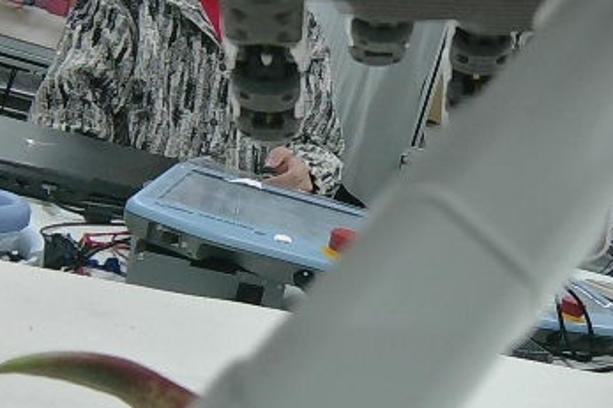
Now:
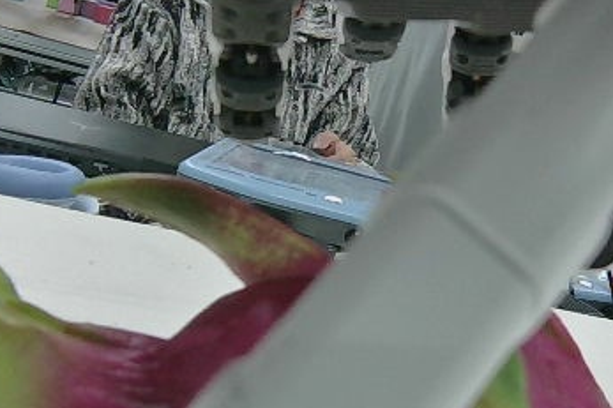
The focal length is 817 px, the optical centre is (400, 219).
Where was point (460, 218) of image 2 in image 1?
moved
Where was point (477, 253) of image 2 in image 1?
moved
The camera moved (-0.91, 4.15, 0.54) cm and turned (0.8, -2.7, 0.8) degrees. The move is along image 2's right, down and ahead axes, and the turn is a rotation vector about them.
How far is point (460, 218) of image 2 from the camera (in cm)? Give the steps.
In image 1: it moved, so can't triangulate
Depth ≈ 6.8 cm
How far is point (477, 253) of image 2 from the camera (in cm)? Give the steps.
In image 1: it moved, so can't triangulate
Depth ≈ 6.8 cm
